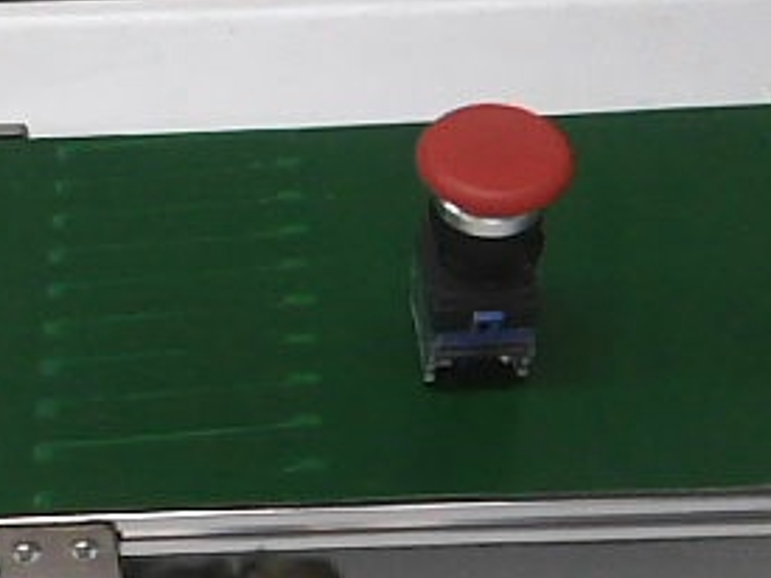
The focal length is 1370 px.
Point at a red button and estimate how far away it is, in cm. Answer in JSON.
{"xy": [497, 161], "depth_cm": 34.4}
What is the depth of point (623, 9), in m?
0.597
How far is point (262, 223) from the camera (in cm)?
43.2
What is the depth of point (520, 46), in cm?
58.5
